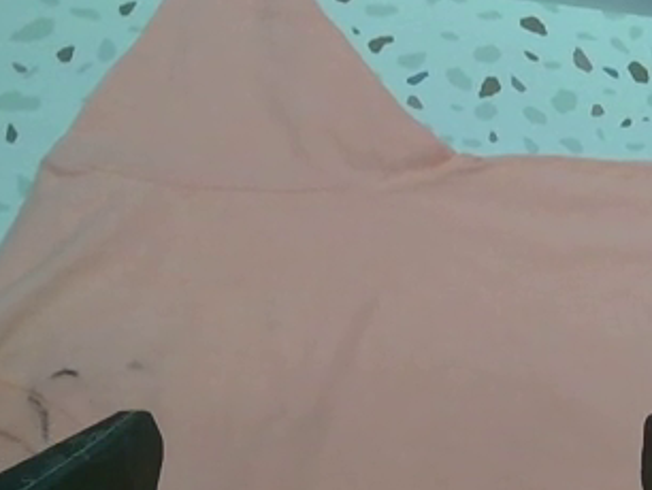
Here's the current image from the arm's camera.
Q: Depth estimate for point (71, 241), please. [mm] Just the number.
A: 433
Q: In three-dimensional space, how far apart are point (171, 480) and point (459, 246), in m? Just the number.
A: 0.19
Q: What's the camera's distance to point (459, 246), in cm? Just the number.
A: 46
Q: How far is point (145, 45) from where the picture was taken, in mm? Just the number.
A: 504
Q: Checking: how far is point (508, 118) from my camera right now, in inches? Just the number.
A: 20
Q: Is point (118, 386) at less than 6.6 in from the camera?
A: No
